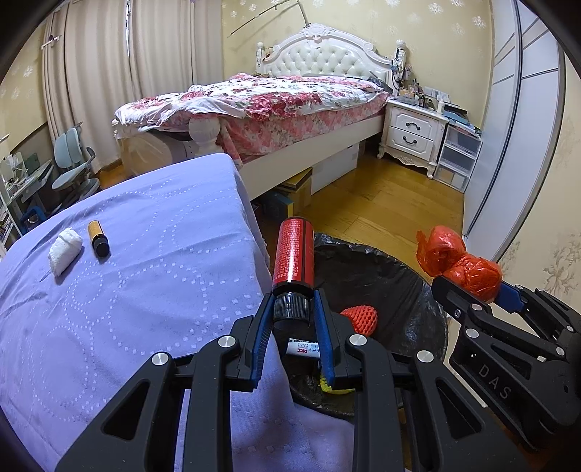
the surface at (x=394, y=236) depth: 109 cm
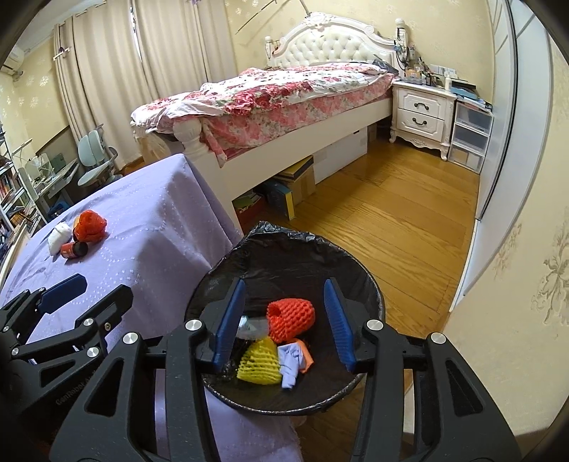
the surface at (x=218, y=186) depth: 74 cm
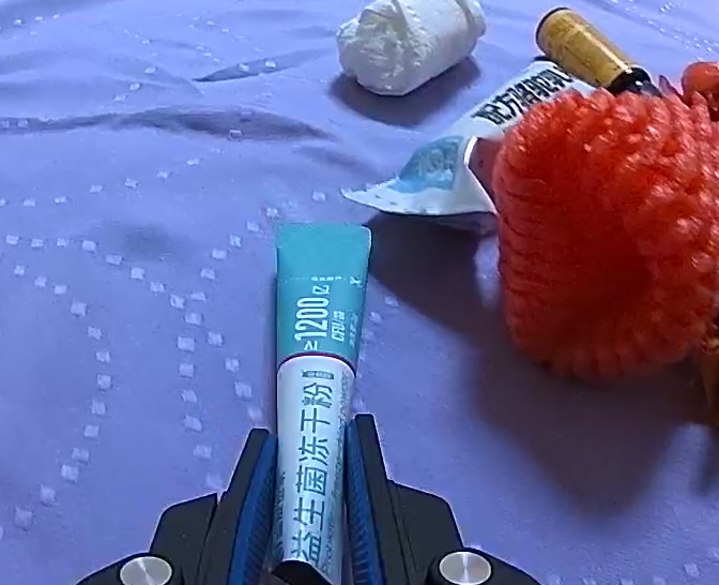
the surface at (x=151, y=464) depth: 13 cm
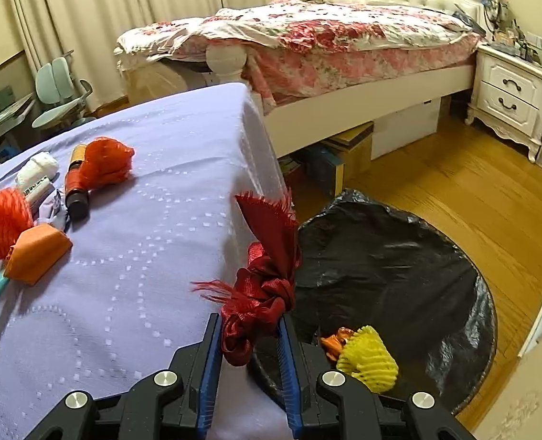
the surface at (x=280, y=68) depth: 70 cm
